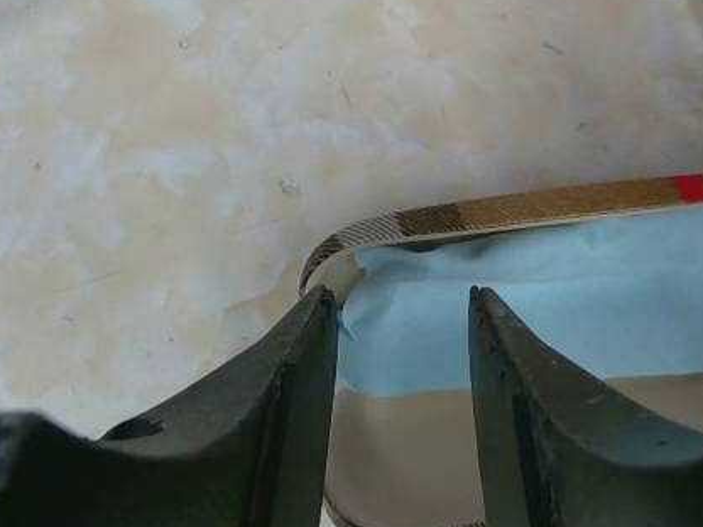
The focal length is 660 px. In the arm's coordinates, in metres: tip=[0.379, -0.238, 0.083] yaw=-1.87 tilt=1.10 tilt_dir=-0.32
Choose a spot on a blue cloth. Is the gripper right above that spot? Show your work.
Blue cloth: pixel (644, 294)
Spot straight below the gripper: (398, 320)
Offset right in the image ≈ 0.078 m
Offset up in the image ≈ 0.009 m
Image right, in the arm's axes = (cos(yaw), sin(yaw)) = (cos(-1.87), sin(-1.87)) = (-0.295, -0.956)
Image up, in the arm's axes = (-sin(yaw), cos(yaw)) = (0.956, -0.295)
Move = offset right * image right + offset up * image up = 0.078 * (-0.295, -0.956) + 0.009 * (0.956, -0.295) = (-0.014, -0.077) m
Goal = tip + move = (0.379, -0.238) + (-0.014, -0.077) = (0.365, -0.315) m
Distance to move = sqrt((-0.014)^2 + (-0.077)^2) = 0.078 m
Lined up (within 0.02 m)? 0.078 >= 0.02, so no
